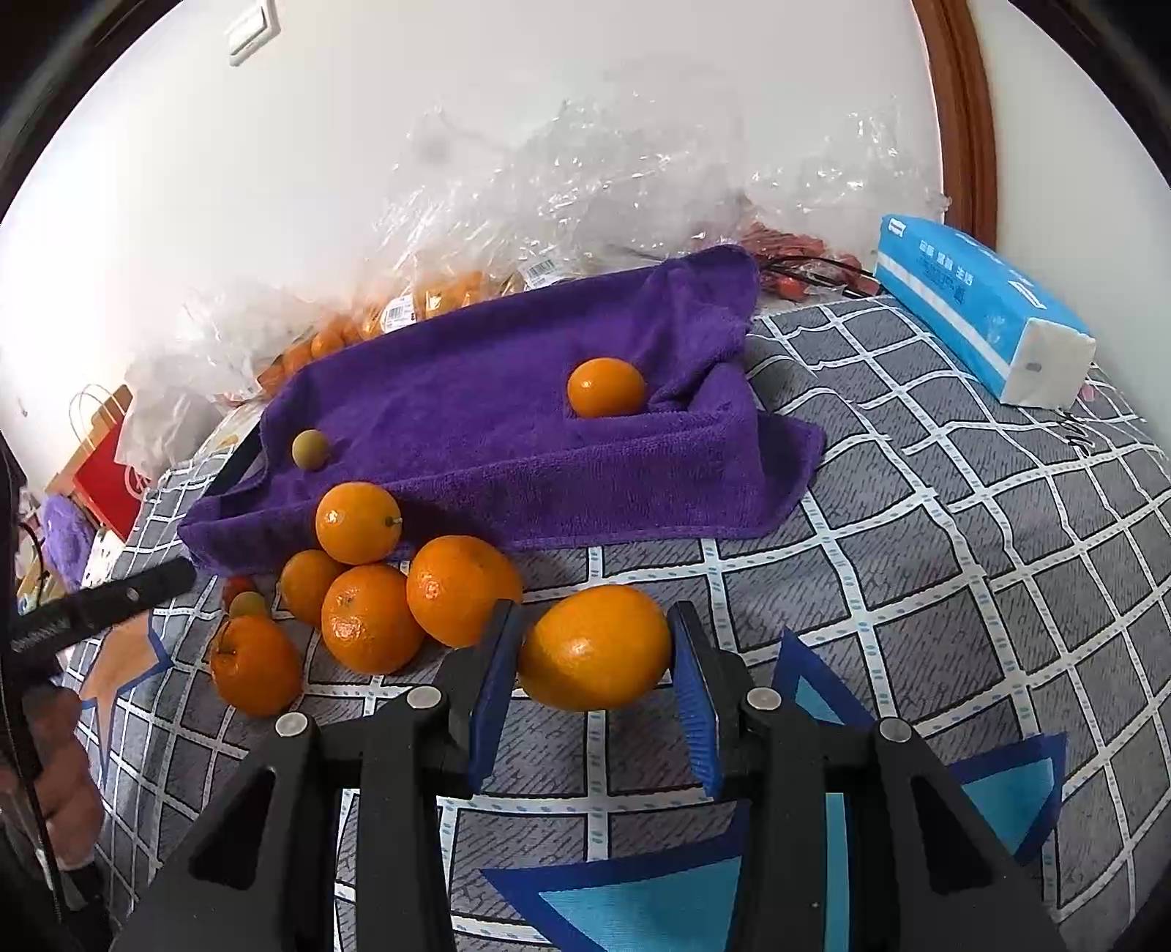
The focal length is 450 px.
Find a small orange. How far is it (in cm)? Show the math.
Pixel: (607, 387)
Edges: (566, 390), (646, 384)
Size in pixels = √((646 - 566)² + (390 - 384)²) = 80 px
Physical size ≈ 3.7 cm
Depth = focal length × physical size / size in pixels = 450 × 3.7 / 80 = 20.8 cm
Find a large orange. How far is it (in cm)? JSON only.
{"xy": [595, 649], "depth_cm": 10.1}
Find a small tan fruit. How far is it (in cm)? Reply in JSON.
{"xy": [309, 449], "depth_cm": 24.7}
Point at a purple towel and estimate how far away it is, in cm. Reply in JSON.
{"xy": [511, 410], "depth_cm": 24.8}
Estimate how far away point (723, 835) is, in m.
0.087
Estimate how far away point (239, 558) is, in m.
0.192
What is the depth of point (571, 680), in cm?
10.1
